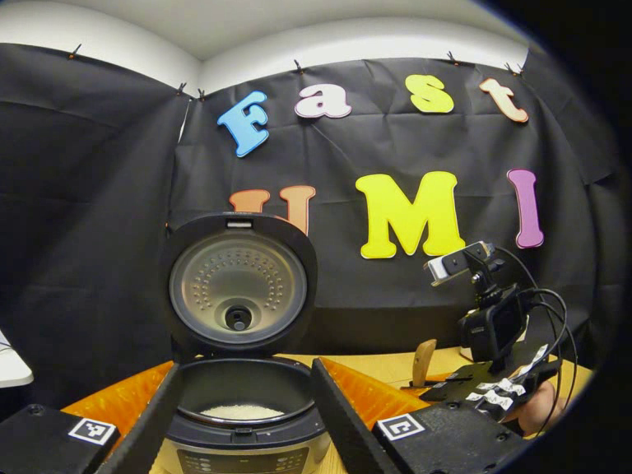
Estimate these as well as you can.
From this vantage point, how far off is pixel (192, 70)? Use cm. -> 140.5 centimeters
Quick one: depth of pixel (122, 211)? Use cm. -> 74.7 centimeters
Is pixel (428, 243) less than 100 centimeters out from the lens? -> Yep
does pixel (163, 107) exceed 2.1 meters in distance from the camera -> Nope
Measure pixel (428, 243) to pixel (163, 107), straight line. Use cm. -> 121.4 centimeters
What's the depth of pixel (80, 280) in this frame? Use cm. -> 58.2 centimeters
